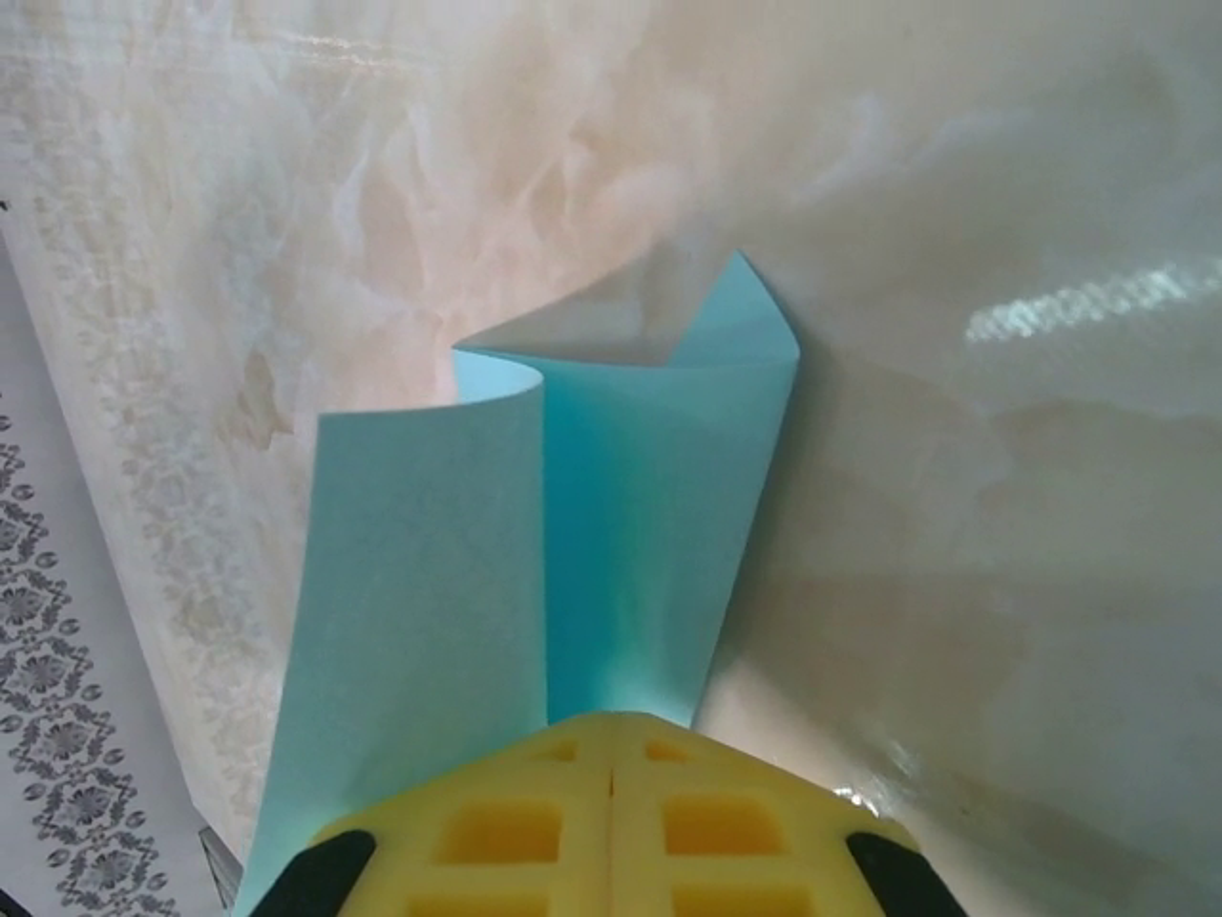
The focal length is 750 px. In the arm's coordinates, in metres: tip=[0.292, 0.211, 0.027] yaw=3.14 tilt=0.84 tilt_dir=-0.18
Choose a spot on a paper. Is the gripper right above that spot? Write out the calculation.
Paper: pixel (455, 629)
Spot straight below the gripper: (701, 698)
Offset right in the picture ≈ -0.005 m
Offset up in the picture ≈ 0.023 m
Picture right, in the arm's axes = (cos(yaw), sin(yaw)) = (cos(3.14), sin(3.14)) = (-1.000, 0.002)
Picture up, in the arm's axes = (-sin(yaw), cos(yaw)) = (-0.002, -1.000)
Move = offset right * picture right + offset up * picture up = -0.005 * (-1.000, 0.002) + 0.023 * (-0.002, -1.000) = (0.005, -0.023) m
Target = tip + move = (0.292, 0.211) + (0.005, -0.023) = (0.297, 0.188) m
Distance to move = sqrt(0.005^2 + (-0.023)^2) = 0.024 m
Lined up (within 0.02 m)? 0.024 >= 0.02, so no
